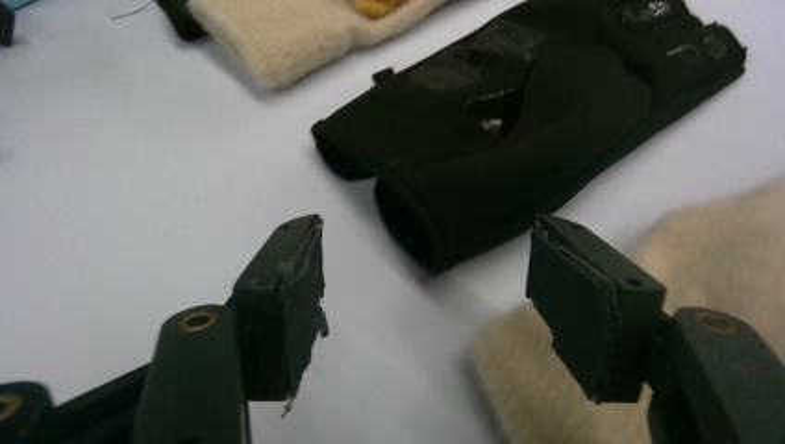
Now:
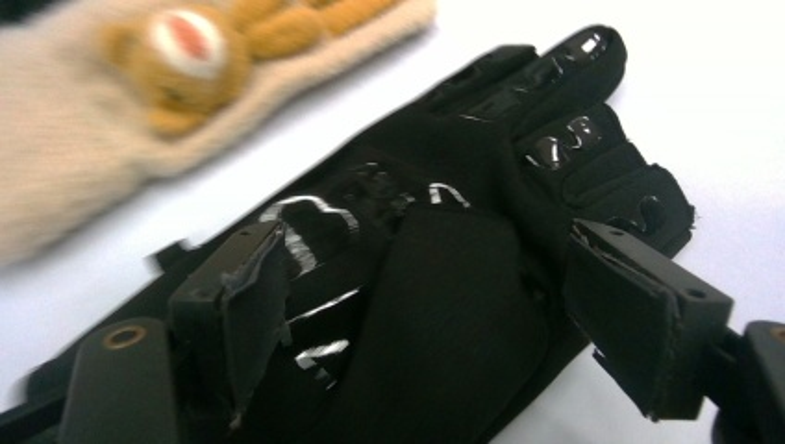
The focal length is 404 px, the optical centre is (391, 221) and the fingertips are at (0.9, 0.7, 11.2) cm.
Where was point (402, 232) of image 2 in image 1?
[540, 58]
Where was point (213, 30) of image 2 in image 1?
out of view
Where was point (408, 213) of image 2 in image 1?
[542, 52]
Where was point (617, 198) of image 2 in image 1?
[689, 35]
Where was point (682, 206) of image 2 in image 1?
[736, 48]
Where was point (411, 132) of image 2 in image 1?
[536, 13]
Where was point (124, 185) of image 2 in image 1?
[344, 45]
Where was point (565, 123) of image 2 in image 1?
[647, 3]
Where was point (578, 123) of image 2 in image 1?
[656, 4]
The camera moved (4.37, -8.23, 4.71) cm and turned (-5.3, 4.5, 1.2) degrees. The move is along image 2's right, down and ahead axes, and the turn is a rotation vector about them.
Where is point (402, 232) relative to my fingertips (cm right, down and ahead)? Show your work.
Match in image 1: (540, 58)
Lens distortion: small
With the camera's turn undone = (540, 58) rotated by (5.3, -4.5, -1.2) degrees = (507, 15)
Shift in y = 15 − 232 = -217 px
Pixels from centre = 15 − 221 = -206 px
Depth = (focal length × move down − pixels from centre × move ahead) / shift = (404 × (-8.23) − (-206) × 4.71) / (-217) = (-3324.92 − (-970.26)) / (-217) = -2354.66 / (-217) = 10.9 cm
Right of the camera = (x − centre x) × depth / focal length = (402 − 391) × 10.9 / 404 = 0.3 cm
Down from the camera = (y − centre y) × depth / focal length = (232 − 221) × 10.9 / 404 = 0.3 cm
From the fingertips = (right, down, depth) − fingertips = (0.3, 0.3, 10.9) − (0.9, 0.7, 11.2) = (-0.6, -0.4, -0.3) cm
If I closed now, would that point be between the fingertips? yes
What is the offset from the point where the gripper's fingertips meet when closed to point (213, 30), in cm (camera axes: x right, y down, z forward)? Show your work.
Match in image 1: out of view, so can't triangulate
Estimated depth ≈ 13.2 cm
Right of the camera = (x − centre x) × depth / focal length = (213 − 391) × 13.2 / 404 = -5.8 cm
Down from the camera = (y − centre y) × depth / focal length = (30 − 221) × 13.2 / 404 = -6.2 cm
From the fingertips = (right, down, depth) − fingertips = (-5.8, -6.2, 13.2) − (0.9, 0.7, 11.2) = (-6.7, -6.9, 2.0) cm
If I closed now, would that point be between the fingertips? no
